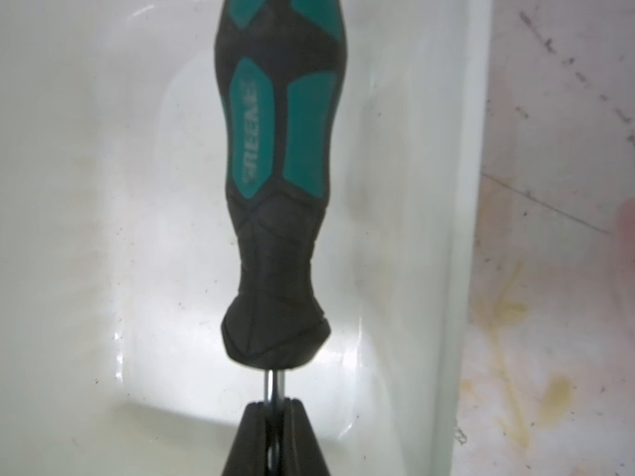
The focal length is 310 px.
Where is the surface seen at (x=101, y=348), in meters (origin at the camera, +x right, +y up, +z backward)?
(-0.117, -0.056, -0.153)

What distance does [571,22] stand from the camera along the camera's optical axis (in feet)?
0.480

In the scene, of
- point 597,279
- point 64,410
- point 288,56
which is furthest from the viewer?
point 597,279

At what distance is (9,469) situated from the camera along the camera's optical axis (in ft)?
0.352

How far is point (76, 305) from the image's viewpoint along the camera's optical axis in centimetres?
13.7

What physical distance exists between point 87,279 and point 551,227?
21.9cm

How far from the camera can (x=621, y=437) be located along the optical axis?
0.537ft

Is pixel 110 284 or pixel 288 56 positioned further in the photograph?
pixel 110 284

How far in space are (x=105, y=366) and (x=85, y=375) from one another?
1.1cm

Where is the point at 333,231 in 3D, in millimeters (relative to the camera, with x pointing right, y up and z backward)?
(7, 3, -151)

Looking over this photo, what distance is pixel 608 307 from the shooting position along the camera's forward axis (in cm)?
15.8

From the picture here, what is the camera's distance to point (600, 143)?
15.1 cm

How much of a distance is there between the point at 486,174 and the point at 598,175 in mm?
44

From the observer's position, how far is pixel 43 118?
0.376ft

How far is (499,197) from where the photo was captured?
0.153 meters

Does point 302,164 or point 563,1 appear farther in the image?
point 563,1

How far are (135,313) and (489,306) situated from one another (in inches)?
6.99

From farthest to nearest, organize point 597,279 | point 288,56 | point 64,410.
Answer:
point 597,279 > point 64,410 > point 288,56

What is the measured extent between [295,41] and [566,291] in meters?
0.158

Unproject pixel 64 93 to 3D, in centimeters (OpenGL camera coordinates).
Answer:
(-11.2, 6.0, -12.3)

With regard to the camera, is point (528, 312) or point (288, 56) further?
point (528, 312)

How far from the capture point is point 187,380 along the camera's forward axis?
161 millimetres

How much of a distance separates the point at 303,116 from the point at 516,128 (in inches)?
4.74
